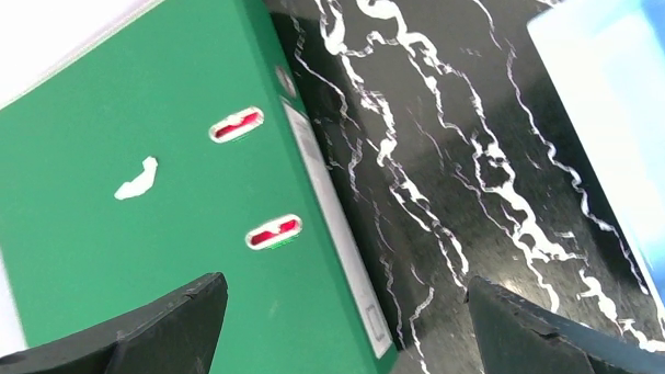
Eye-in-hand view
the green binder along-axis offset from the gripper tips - 5.3 in
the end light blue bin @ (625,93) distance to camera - 10.0 in
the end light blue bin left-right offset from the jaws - right: 6.5 in
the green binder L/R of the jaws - left
